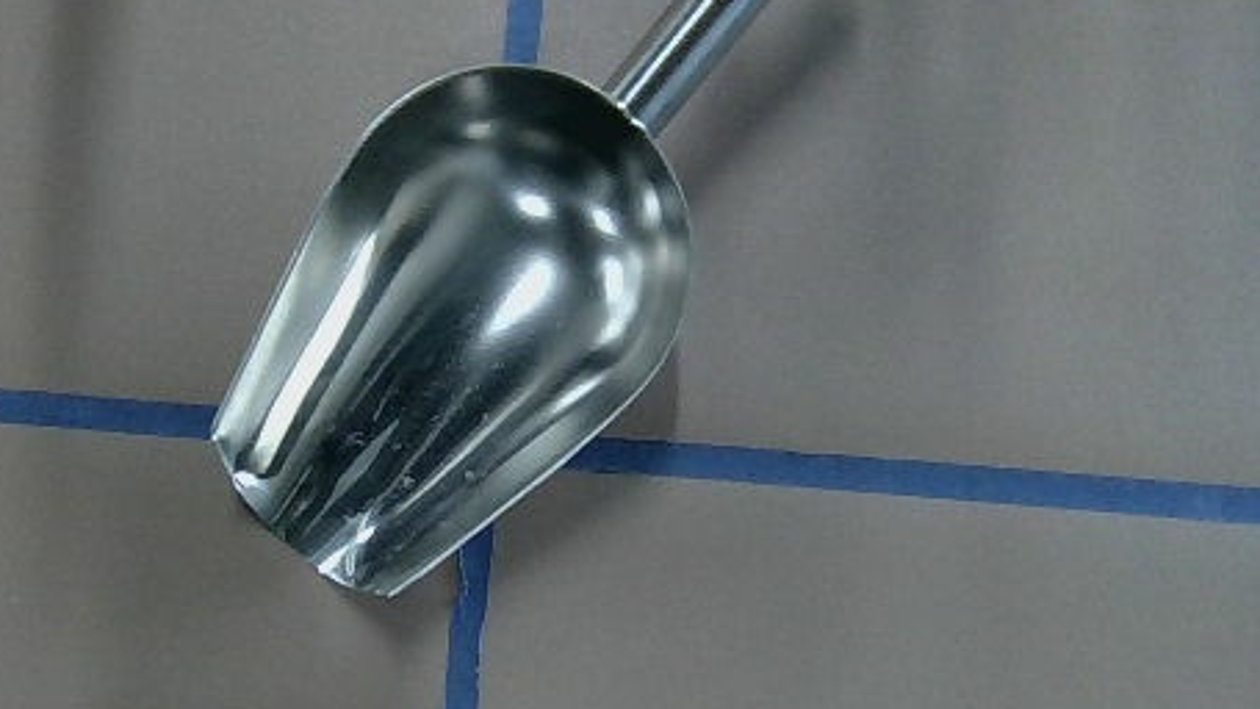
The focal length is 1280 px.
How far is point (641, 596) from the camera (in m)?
0.364
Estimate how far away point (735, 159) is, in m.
0.365
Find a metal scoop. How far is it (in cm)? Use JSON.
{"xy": [461, 364], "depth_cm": 34.7}
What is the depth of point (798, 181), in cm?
36.3
